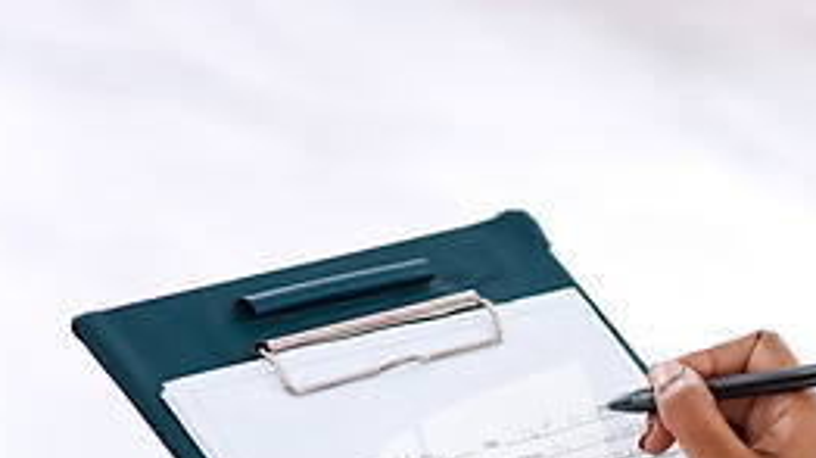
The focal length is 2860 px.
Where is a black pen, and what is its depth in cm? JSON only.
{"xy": [792, 378], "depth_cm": 130.3}
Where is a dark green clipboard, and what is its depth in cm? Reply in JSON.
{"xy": [309, 306], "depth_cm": 136.1}
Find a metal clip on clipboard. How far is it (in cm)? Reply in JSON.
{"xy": [378, 325], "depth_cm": 135.6}
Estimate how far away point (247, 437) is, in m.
1.272
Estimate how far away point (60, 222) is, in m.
1.802
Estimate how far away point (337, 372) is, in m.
1.326
